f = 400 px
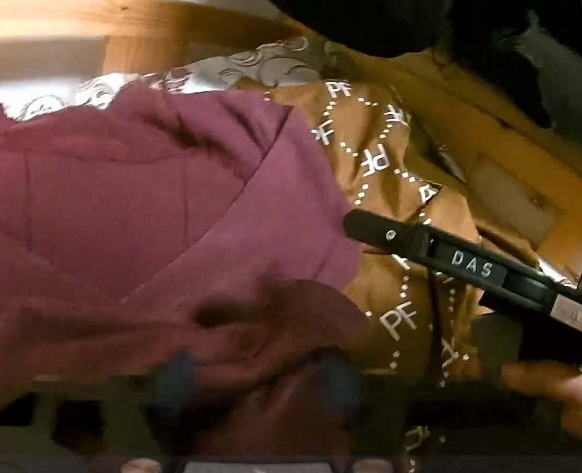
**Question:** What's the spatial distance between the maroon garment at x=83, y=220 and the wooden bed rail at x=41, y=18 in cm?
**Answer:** It's about 27.9 cm.

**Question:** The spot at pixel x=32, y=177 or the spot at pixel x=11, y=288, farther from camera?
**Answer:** The spot at pixel x=32, y=177 is farther.

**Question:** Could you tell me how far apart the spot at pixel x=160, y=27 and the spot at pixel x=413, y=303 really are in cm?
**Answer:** 43.9 cm or so.

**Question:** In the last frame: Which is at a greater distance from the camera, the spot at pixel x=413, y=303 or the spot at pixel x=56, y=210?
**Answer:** The spot at pixel x=413, y=303 is farther.

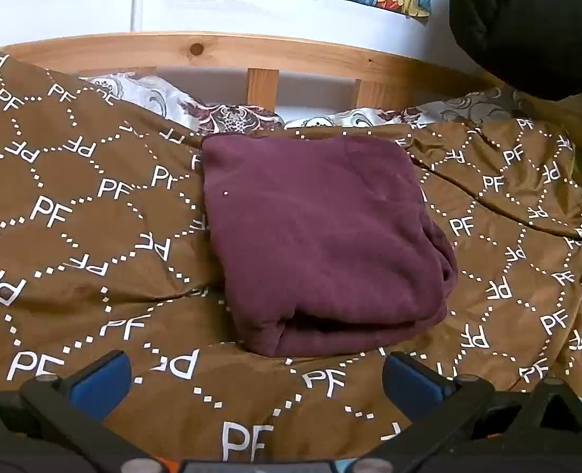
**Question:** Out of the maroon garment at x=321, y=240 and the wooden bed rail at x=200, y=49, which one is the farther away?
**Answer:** That would be the wooden bed rail.

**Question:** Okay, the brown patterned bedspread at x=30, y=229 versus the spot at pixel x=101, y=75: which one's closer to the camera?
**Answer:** Going with the brown patterned bedspread at x=30, y=229.

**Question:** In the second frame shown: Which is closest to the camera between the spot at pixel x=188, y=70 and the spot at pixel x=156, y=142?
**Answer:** The spot at pixel x=156, y=142, it seems.

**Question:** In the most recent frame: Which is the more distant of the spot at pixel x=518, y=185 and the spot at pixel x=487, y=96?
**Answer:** The spot at pixel x=487, y=96 is further away.

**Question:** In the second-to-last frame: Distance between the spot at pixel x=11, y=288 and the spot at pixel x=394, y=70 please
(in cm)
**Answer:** 57.1 cm

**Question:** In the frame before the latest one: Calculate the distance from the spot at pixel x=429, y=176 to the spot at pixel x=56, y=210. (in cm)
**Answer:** Approximately 37.8 cm.

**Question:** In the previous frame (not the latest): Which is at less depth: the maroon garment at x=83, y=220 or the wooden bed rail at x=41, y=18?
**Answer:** It's the maroon garment.

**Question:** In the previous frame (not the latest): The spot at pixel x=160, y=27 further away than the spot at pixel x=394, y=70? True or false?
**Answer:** false

